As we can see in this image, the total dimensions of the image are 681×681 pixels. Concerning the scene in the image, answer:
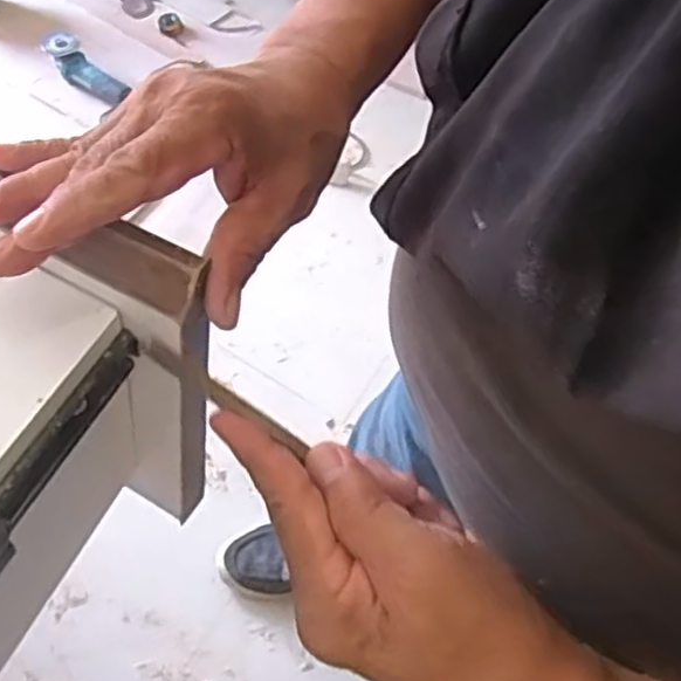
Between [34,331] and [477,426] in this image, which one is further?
[477,426]

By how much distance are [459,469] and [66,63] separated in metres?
1.673

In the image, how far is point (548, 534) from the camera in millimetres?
334

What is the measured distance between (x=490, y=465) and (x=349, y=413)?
1.084m

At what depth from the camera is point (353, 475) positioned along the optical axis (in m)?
0.323

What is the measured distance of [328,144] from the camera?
0.317 metres

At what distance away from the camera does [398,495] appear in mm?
352

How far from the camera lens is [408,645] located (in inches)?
11.68

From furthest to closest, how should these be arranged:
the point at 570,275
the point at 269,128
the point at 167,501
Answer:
the point at 167,501, the point at 269,128, the point at 570,275

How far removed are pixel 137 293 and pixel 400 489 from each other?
0.137 metres

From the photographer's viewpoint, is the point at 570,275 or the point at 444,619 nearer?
the point at 570,275

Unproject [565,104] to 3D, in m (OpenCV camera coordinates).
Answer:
(0.057, -0.062, 0.207)

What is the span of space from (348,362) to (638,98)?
124.9cm

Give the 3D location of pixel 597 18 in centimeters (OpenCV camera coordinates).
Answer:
(6.3, -8.1, 19.7)

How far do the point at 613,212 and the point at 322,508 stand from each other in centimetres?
16.9

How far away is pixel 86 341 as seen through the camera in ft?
0.988

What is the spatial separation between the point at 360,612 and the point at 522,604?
0.179 feet

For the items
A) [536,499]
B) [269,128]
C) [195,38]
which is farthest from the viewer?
[195,38]

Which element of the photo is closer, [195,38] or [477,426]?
[477,426]

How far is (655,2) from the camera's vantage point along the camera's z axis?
185 millimetres

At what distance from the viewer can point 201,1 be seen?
1.990 m

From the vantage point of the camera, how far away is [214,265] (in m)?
0.295

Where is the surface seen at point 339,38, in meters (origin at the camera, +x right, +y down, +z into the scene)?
(0.000, -0.133, 0.328)
